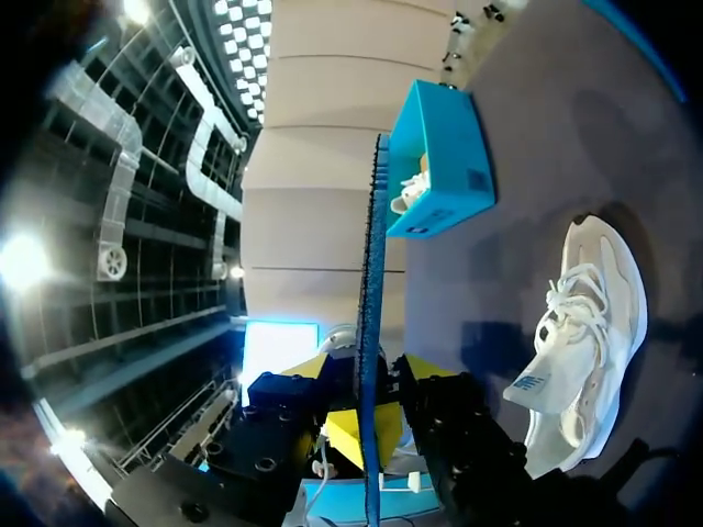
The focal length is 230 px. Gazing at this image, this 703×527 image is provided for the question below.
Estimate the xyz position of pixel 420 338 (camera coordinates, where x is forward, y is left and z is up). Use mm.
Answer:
(758, -183, -235)

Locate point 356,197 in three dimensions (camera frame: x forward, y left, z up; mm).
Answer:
(1818, 85, 596)

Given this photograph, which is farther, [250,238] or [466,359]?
[250,238]

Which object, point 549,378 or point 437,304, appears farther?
point 437,304

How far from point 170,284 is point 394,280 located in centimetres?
598.1

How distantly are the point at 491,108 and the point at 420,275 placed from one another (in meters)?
0.57

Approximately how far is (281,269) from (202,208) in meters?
5.78

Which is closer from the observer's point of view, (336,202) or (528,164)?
(528,164)

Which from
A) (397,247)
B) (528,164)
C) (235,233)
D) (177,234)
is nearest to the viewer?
(528,164)

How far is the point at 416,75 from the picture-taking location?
1.65 m

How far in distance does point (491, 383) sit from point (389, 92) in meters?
2.38

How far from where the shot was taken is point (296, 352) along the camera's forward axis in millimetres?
1766

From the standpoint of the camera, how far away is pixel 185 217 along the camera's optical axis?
4.80 meters

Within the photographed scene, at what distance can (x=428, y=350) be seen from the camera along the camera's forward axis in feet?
2.21

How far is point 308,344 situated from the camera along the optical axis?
1.82 meters

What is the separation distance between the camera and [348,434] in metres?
0.10

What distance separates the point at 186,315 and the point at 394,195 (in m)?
7.21

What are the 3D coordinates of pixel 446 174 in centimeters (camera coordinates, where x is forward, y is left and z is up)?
(36.0, -13.8, 16.7)

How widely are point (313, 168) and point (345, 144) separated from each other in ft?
1.37

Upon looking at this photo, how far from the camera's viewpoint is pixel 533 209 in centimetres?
28.1

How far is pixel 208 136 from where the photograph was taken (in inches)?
170.41

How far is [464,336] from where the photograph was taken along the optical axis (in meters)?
0.48

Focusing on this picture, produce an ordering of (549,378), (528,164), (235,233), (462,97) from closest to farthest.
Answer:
(549,378), (528,164), (462,97), (235,233)
